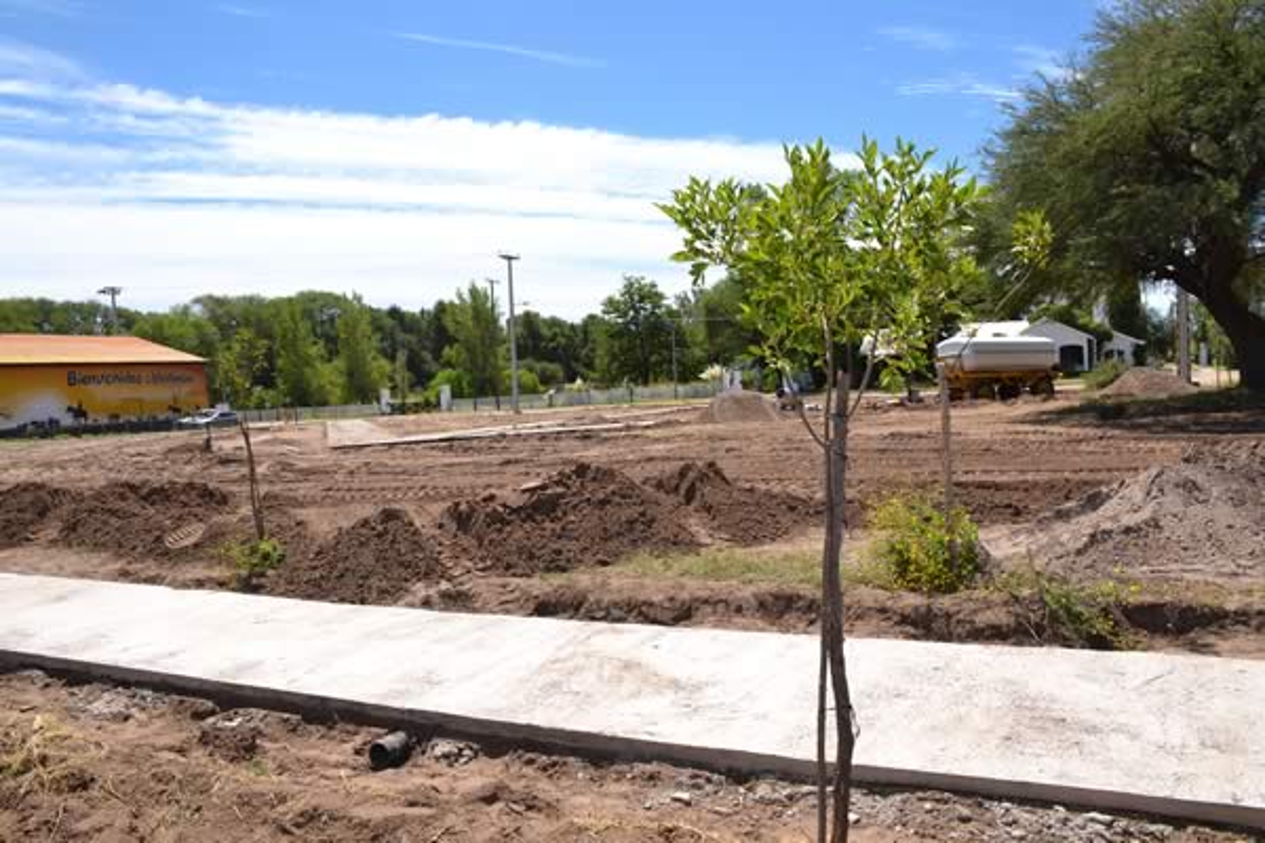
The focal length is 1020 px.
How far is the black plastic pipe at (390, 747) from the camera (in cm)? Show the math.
Edge pixels: (367, 748), (413, 748)
Actual size ≈ 23.9 cm
Apparent size = 413 - 367 = 46 px
Depth = focal length * actual size / apparent size = 1020 * 23.9 / 46 = 530.0 cm
